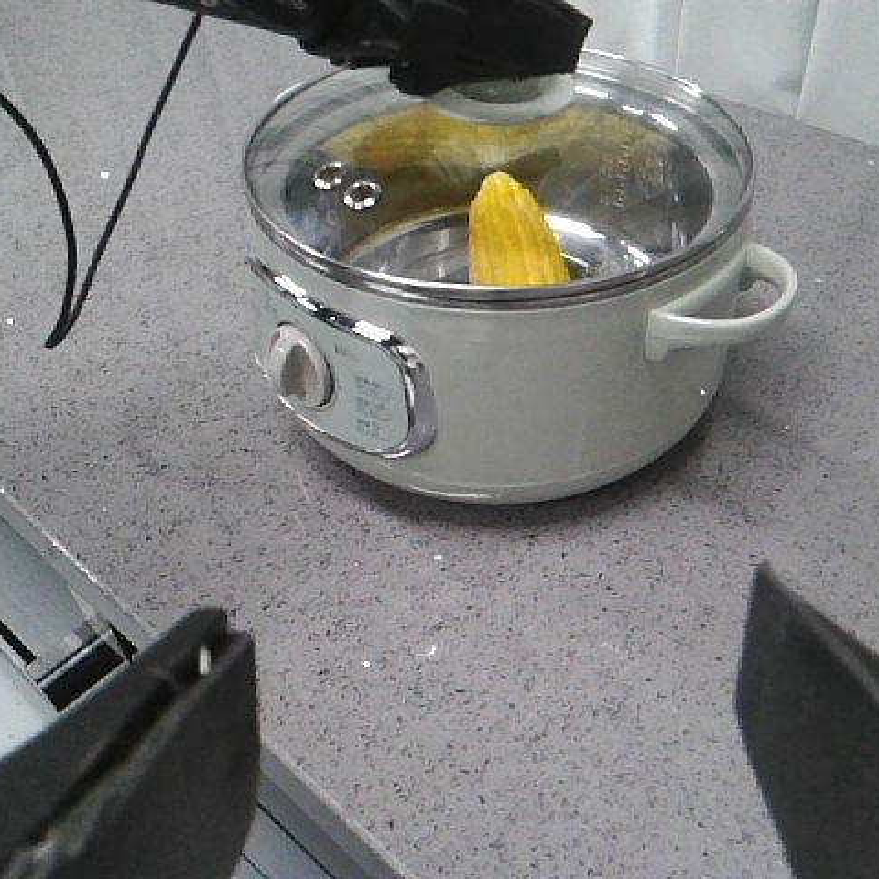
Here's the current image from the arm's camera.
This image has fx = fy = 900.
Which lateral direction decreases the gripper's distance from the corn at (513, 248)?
right
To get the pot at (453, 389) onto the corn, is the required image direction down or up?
up
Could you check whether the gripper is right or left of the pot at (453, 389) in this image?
right
